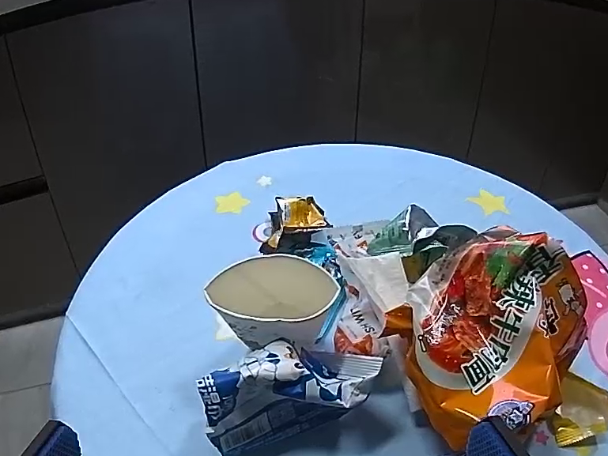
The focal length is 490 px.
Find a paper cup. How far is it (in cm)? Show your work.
Location: (265, 295)
Edges: (209, 302), (338, 298)
Apparent span = sqrt((338 - 209)^2 + (302 - 298)^2) = 129 px
Actual span: about 8.5 cm
Depth = focal length * actual span / apparent span = 490 * 8.5 / 129 = 32.3 cm
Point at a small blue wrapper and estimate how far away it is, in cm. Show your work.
Location: (282, 389)
Edges: (206, 416), (371, 356)
Apparent span = sqrt((371 - 206)^2 + (416 - 356)^2) = 176 px
Actual span: about 11.1 cm
Depth = focal length * actual span / apparent span = 490 * 11.1 / 176 = 30.9 cm
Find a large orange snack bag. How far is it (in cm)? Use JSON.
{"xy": [497, 310], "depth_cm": 29.3}
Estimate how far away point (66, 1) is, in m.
0.674
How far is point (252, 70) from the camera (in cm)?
87.6
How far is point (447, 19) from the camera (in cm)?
88.6
